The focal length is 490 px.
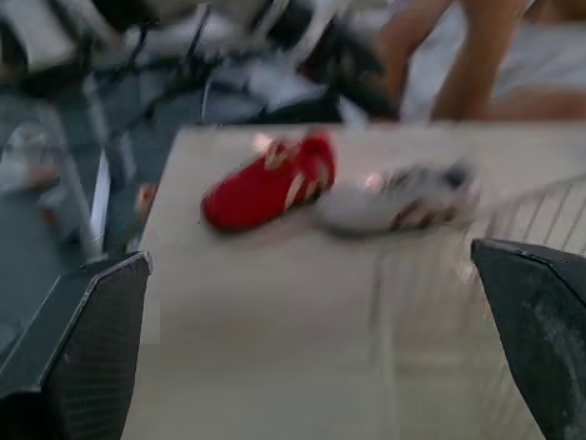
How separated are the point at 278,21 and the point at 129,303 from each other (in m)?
0.360

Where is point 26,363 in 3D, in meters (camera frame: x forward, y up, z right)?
(0.059, -0.018, -0.034)

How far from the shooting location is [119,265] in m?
0.085

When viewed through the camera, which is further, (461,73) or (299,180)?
(461,73)

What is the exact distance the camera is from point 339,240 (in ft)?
1.655

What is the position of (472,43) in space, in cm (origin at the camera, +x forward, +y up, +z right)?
(80.8, 28.7, 29.2)

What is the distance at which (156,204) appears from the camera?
1.845 ft

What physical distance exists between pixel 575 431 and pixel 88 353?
70mm

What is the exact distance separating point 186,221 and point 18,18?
24.9 cm

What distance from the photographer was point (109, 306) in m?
0.078

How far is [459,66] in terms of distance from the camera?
0.835m

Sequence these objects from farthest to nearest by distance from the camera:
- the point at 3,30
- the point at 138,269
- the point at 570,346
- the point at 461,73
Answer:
1. the point at 461,73
2. the point at 3,30
3. the point at 138,269
4. the point at 570,346

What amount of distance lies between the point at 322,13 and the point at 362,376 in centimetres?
29.8

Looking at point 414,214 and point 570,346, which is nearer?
point 570,346

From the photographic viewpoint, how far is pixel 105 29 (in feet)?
1.257

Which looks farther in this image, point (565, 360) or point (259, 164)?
point (259, 164)

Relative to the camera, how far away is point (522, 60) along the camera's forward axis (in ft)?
2.876

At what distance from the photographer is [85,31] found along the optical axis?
379 millimetres

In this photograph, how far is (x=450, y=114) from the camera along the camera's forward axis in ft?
2.823

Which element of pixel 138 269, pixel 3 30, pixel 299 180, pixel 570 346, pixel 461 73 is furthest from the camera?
pixel 461 73

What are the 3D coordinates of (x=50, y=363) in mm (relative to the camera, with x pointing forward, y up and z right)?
(59, -18, -30)

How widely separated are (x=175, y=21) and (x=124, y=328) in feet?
1.224
